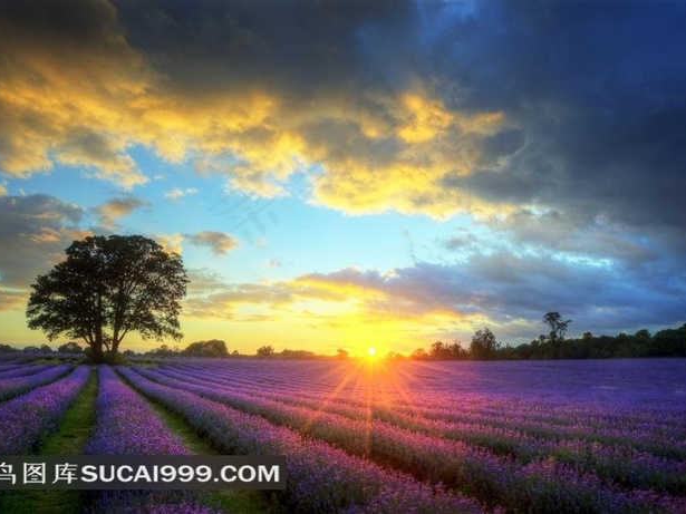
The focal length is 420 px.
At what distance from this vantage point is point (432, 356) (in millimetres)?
78833

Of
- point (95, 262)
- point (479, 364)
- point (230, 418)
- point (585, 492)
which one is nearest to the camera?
point (585, 492)

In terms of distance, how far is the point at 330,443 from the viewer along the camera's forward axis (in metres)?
7.31

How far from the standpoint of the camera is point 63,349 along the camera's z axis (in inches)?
2583

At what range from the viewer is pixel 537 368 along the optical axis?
121ft

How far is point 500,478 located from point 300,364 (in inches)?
2021

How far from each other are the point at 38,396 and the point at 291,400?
663cm

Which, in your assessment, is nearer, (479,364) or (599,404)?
(599,404)

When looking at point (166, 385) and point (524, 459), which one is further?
point (166, 385)

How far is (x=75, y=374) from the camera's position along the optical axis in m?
23.3

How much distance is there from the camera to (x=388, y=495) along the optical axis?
11.9ft

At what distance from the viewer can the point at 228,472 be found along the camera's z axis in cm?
533

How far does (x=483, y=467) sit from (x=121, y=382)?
57.5 feet

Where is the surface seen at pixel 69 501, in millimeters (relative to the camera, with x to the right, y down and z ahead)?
(-3323, 2976, 5120)

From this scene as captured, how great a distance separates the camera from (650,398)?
1460 cm

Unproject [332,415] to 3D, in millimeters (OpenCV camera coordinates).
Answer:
(-222, 3547, 9396)

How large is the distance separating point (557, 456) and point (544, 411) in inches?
242

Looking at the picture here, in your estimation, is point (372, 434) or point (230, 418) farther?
point (230, 418)

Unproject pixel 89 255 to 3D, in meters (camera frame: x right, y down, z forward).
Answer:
(-22.15, -0.07, 36.85)

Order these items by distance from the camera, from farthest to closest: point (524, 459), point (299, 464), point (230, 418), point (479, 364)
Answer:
point (479, 364)
point (230, 418)
point (524, 459)
point (299, 464)

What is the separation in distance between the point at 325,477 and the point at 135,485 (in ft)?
6.06

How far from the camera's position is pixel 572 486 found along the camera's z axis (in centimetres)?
410

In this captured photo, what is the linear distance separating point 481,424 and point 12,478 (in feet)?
26.1
